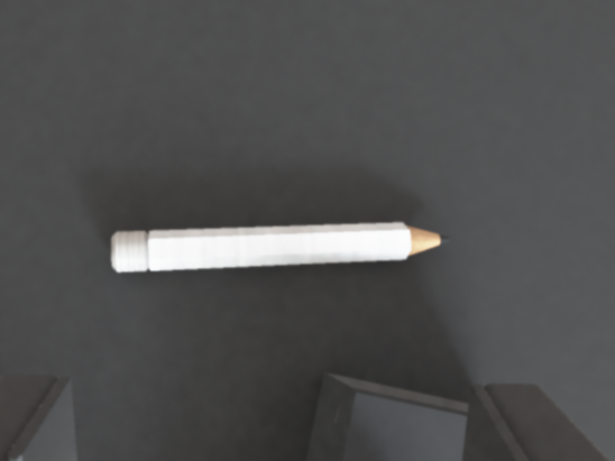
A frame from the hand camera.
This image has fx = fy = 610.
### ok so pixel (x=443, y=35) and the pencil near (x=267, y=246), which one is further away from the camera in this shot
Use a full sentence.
Between the pencil near (x=267, y=246) and pixel (x=443, y=35), the one that lies farther from the camera is pixel (x=443, y=35).

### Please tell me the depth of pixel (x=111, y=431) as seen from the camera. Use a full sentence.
Relative to the camera, pixel (x=111, y=431) sits at a depth of 14.4 cm.

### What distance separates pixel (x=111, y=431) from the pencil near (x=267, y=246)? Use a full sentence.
The distance of pixel (x=111, y=431) from the pencil near (x=267, y=246) is about 5.7 cm.

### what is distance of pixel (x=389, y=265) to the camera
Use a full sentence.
From where the picture was taken, pixel (x=389, y=265) is about 16.3 cm away.

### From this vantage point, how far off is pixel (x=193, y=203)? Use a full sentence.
From the look of it, pixel (x=193, y=203) is 15.3 cm from the camera.

